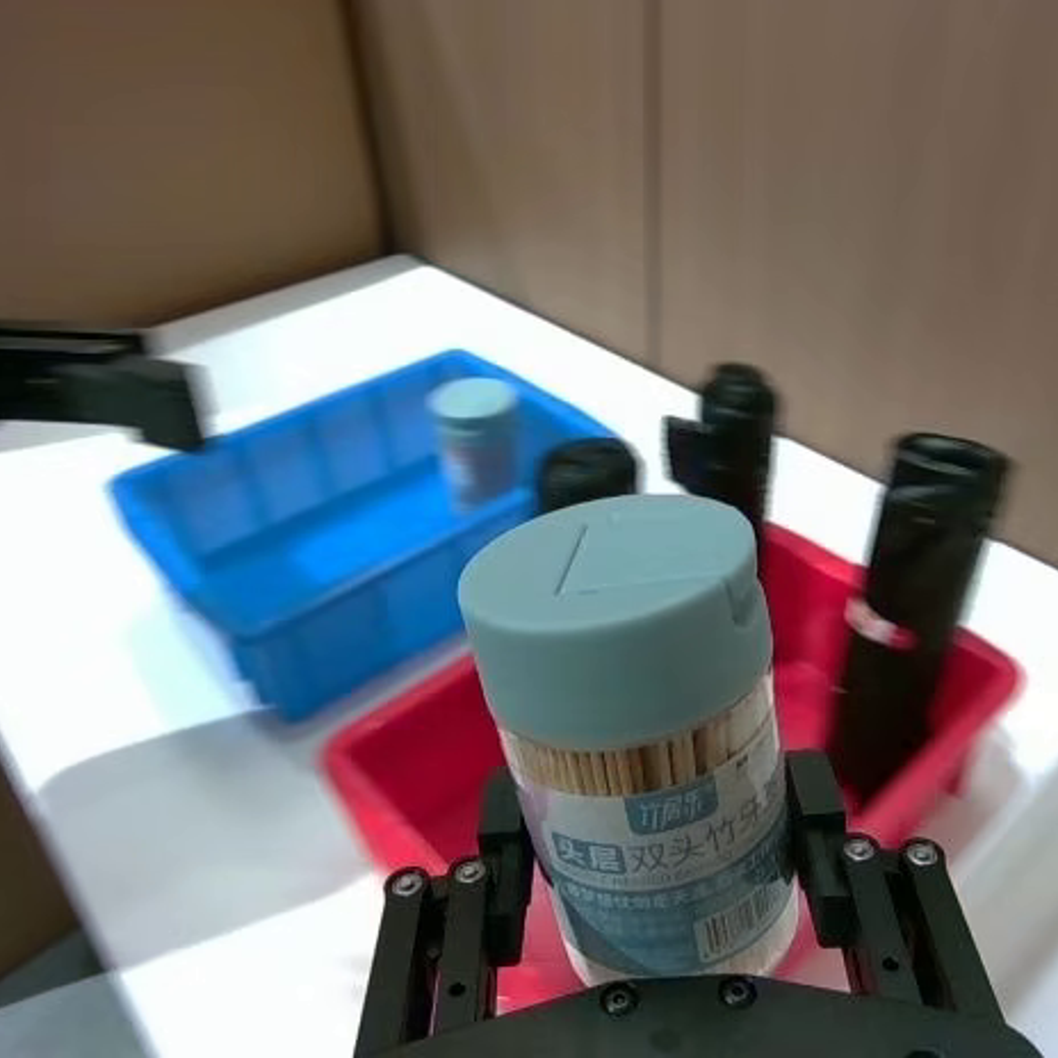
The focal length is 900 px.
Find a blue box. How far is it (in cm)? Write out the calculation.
Location: (311, 534)
Edges: (191, 608), (557, 402)
Apparent size = sqrt((557 - 191)**2 + (608 - 402)**2) = 420 px
Real size ~ 23.9 cm
Distance = focal length * real size / apparent size = 900 * 23.9 / 420 = 51.2 cm
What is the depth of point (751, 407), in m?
0.385
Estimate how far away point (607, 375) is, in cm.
73.1
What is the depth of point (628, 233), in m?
0.689
